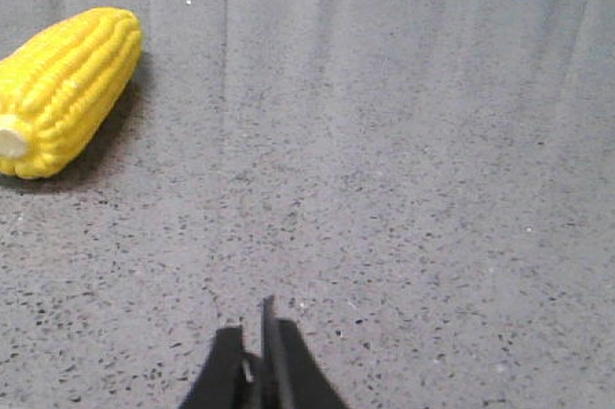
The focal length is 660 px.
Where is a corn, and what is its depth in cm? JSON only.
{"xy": [38, 107], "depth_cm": 26.9}
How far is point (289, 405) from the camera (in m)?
0.086
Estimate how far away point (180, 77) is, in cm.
41.0
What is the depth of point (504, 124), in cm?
37.8
